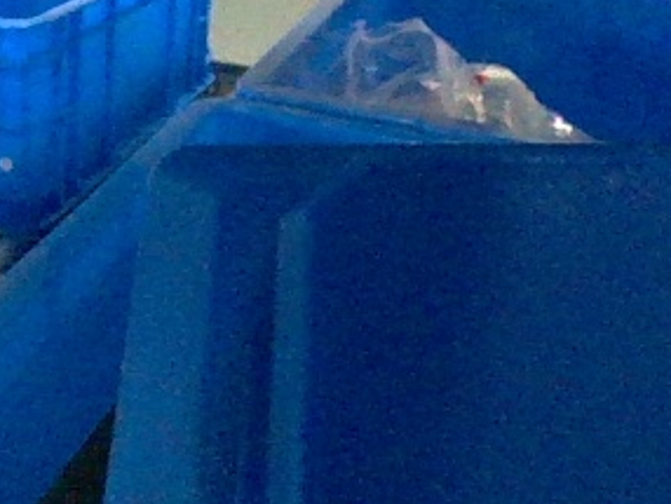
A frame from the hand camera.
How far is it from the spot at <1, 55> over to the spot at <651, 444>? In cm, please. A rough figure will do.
Straight line: 63 cm.
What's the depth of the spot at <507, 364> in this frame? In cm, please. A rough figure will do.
That's 7 cm.
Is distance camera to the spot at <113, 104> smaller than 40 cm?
no
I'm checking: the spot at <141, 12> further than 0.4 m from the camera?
yes
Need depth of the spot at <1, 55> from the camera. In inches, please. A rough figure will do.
It's roughly 25 in from the lens.
